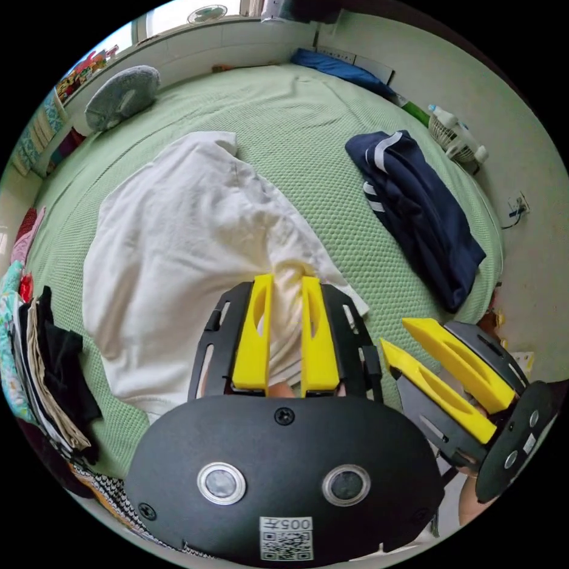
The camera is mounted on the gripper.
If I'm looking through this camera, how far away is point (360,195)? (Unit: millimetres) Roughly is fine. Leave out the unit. 226
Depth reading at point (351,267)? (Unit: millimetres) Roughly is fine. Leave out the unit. 203
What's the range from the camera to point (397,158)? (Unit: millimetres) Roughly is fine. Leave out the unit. 180
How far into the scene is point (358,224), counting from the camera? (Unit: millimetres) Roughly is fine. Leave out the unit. 215
